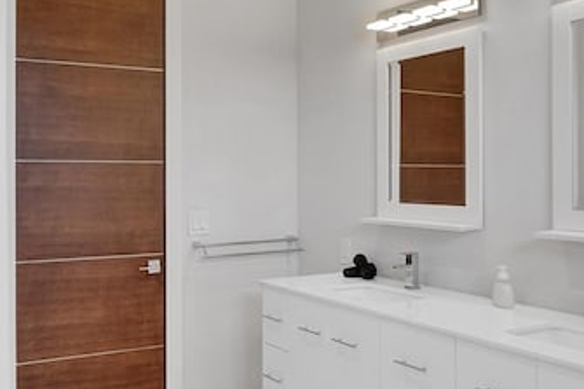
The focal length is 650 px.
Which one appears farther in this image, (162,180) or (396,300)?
(162,180)

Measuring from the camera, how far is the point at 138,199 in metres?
3.23

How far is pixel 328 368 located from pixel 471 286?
666mm

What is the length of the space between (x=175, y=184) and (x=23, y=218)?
2.57 feet

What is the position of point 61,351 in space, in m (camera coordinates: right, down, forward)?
(-1.09, 0.75, 3.01)

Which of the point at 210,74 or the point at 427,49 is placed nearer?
the point at 427,49

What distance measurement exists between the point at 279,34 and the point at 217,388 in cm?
198

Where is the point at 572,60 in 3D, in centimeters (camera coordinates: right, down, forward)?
(95, -46, 235)

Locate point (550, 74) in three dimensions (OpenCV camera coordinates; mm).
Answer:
(906, -431, 2434)

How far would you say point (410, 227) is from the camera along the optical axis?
9.94 feet

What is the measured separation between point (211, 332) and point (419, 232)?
124 centimetres

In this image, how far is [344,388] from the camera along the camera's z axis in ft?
8.63

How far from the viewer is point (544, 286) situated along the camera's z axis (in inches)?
97.7

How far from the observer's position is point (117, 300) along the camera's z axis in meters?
3.18

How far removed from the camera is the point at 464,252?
9.17 feet

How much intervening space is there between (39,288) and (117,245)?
43 cm

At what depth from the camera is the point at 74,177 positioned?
303cm

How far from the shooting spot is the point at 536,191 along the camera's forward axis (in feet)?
8.21

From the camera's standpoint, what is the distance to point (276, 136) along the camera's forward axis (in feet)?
12.1

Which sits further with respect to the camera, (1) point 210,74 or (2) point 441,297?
(1) point 210,74

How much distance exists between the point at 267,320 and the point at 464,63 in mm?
1443
